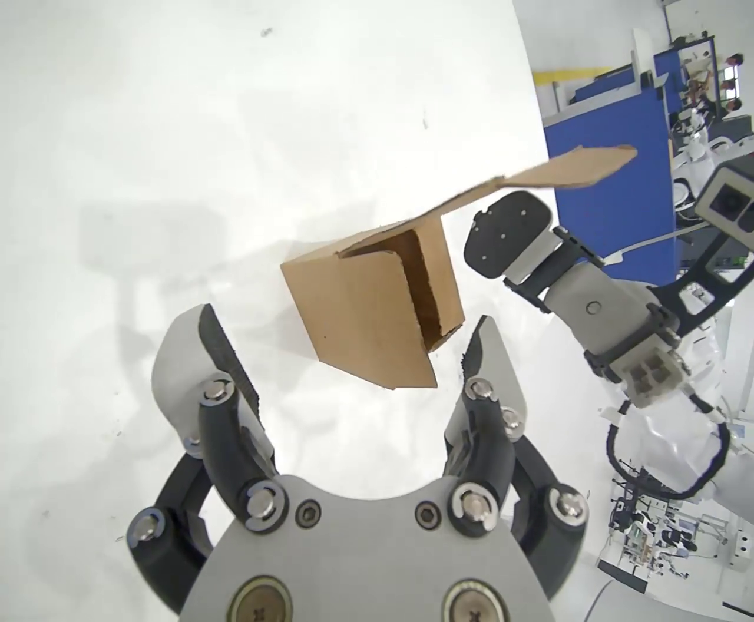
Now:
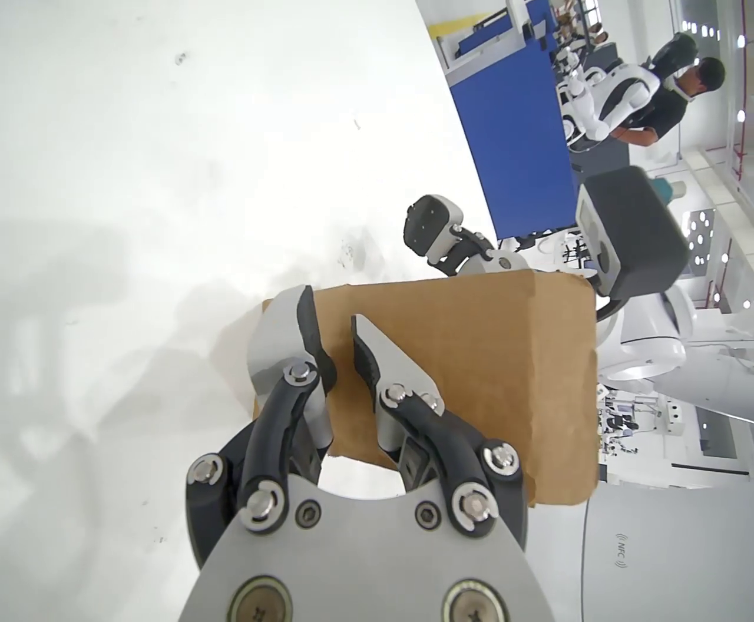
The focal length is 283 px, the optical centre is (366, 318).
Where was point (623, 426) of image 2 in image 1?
[679, 544]
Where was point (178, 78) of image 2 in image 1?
[259, 46]
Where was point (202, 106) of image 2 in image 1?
[274, 73]
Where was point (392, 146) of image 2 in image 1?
[460, 152]
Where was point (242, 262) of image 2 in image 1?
[273, 214]
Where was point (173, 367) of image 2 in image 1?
[181, 282]
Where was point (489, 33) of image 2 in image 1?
[609, 84]
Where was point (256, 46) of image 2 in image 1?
[339, 34]
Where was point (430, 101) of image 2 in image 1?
[516, 121]
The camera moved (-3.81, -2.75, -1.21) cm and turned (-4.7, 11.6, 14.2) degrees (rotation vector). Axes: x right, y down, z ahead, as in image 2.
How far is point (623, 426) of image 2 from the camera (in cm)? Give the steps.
In image 1: (679, 544)
Lens distortion: too large to triangulate
Estimated depth ≈ 580.2 cm
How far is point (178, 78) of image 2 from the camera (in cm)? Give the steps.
In image 1: (259, 46)
Lens distortion: too large to triangulate
Estimated depth ≈ 15.1 cm
